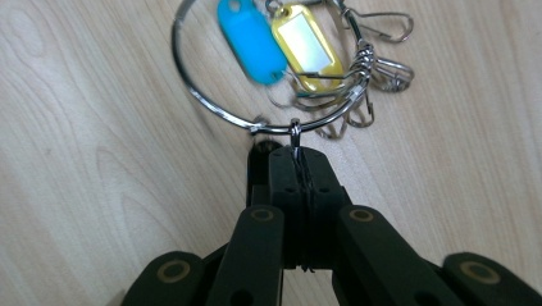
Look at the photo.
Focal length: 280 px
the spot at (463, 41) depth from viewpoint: 14.3 centimetres
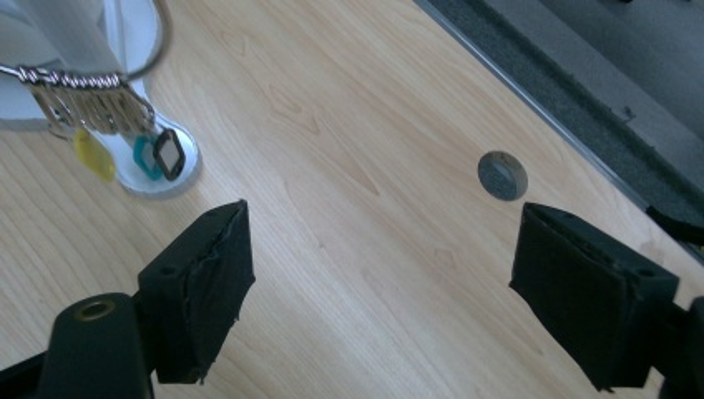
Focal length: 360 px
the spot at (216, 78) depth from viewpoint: 30.3 centimetres
